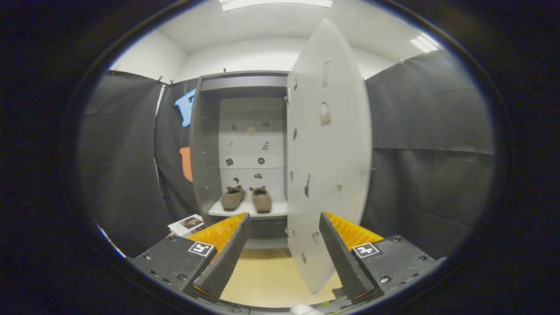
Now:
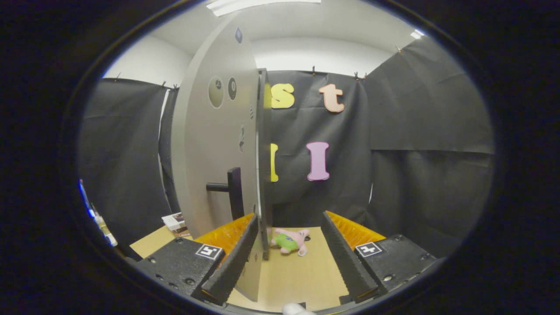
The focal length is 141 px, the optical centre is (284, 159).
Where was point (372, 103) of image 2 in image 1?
[370, 106]
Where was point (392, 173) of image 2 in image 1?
[389, 168]
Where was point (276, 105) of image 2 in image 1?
hidden
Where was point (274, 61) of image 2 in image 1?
[277, 61]
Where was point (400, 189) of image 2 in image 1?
[397, 183]
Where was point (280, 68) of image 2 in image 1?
[283, 68]
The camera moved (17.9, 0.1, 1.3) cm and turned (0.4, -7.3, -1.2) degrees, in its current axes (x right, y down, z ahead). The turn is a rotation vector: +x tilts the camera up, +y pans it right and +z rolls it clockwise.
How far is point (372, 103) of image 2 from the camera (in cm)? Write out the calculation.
In image 1: (370, 106)
Lens distortion: too large to triangulate
Depth by eye ≈ 86.6 cm
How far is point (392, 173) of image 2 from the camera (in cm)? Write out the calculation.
In image 1: (389, 168)
Lens distortion: too large to triangulate
Depth by eye ≈ 73.1 cm
